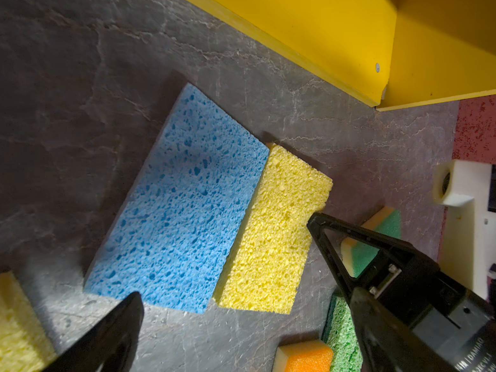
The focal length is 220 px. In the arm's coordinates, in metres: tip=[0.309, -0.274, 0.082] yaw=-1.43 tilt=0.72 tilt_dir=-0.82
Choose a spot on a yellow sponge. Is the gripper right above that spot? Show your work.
Yellow sponge: pixel (259, 280)
Where the gripper would land: (197, 255)
Gap right in the image ≈ 0.049 m
Gap up in the image ≈ -0.030 m
Image right, in the arm's axes = (cos(yaw), sin(yaw)) = (cos(-1.43), sin(-1.43)) = (0.140, -0.990)
Image up, in the arm's axes = (-sin(yaw), cos(yaw)) = (0.990, 0.140)
Move = gap right × image right + gap up × image up = 0.049 × (0.140, -0.990) + (-0.030) × (0.990, 0.140) = (-0.023, -0.053) m
Goal = tip + move = (0.309, -0.274) + (-0.023, -0.053) = (0.286, -0.327) m
Distance to move = √((-0.023)² + (-0.053)²) = 0.058 m
Lined up (within 0.02 m)? 0.058 ≥ 0.02, so no
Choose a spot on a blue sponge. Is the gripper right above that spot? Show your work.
Blue sponge: pixel (163, 252)
Where the gripper would land: (197, 255)
Gap right in the image ≈ -0.021 m
Gap up in the image ≈ 0.006 m
Image right, in the arm's axes = (cos(yaw), sin(yaw)) = (cos(-1.43), sin(-1.43)) = (0.140, -0.990)
Image up, in the arm's axes = (-sin(yaw), cos(yaw)) = (0.990, 0.140)
Move = gap right × image right + gap up × image up = -0.021 × (0.140, -0.990) + 0.006 × (0.990, 0.140) = (0.003, 0.022) m
Goal = tip + move = (0.309, -0.274) + (0.003, 0.022) = (0.312, -0.252) m
Distance to move = √(0.003² + 0.022²) = 0.022 m
Lined up (within 0.02 m)? 0.022 ≥ 0.02, so no
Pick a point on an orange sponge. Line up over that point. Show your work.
Orange sponge: pixel (308, 356)
Where the gripper would land: (197, 255)
Gap right in the image ≈ 0.109 m
Gap up in the image ≈ -0.121 m
Image right, in the arm's axes = (cos(yaw), sin(yaw)) = (cos(-1.43), sin(-1.43)) = (0.140, -0.990)
Image up, in the arm's axes = (-sin(yaw), cos(yaw)) = (0.990, 0.140)
Move = gap right × image right + gap up × image up = 0.109 × (0.140, -0.990) + (-0.121) × (0.990, 0.140) = (-0.105, -0.125) m
Goal = tip + move = (0.309, -0.274) + (-0.105, -0.125) = (0.204, -0.399) m
Distance to move = √((-0.105)² + (-0.125)²) = 0.163 m
Lined up to begin with (within 0.02 m)? 0.163 ≥ 0.02, so no
